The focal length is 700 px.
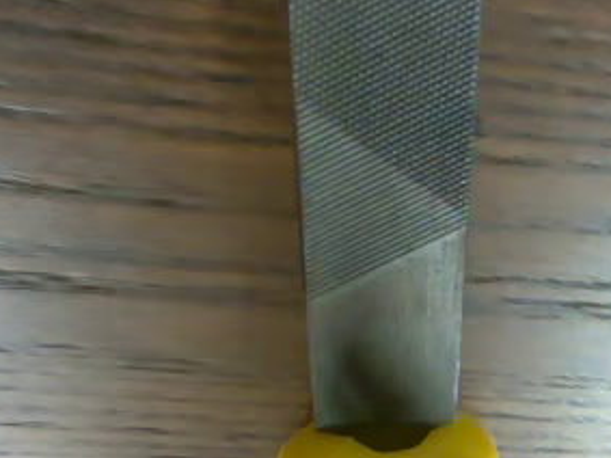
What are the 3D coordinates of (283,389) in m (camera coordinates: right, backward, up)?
(-0.003, -0.089, -0.020)

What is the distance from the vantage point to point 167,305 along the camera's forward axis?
0.08 m

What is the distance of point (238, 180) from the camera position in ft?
0.25

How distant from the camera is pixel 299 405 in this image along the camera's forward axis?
9.0cm

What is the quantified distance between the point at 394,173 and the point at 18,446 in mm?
61

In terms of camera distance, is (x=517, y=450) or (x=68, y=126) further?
(x=517, y=450)

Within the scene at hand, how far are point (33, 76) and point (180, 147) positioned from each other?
15 millimetres

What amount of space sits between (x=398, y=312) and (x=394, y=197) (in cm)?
1.3

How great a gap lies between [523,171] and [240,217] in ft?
0.10

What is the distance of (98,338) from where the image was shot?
0.279 feet

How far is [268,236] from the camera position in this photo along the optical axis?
7.9 centimetres

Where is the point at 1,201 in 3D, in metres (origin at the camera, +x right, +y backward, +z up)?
(-0.031, -0.077, 0.003)

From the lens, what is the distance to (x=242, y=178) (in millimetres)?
76

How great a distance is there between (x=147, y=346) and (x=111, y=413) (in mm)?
12

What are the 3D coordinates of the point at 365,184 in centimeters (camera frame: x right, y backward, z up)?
(0.6, -7.1, 0.4)

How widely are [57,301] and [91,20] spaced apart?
32 millimetres

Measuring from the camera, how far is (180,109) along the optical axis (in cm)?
7.2

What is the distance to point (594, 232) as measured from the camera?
3.06 inches

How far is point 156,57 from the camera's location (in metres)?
0.07

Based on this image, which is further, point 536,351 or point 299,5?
point 536,351

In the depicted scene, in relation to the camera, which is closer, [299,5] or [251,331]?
[299,5]
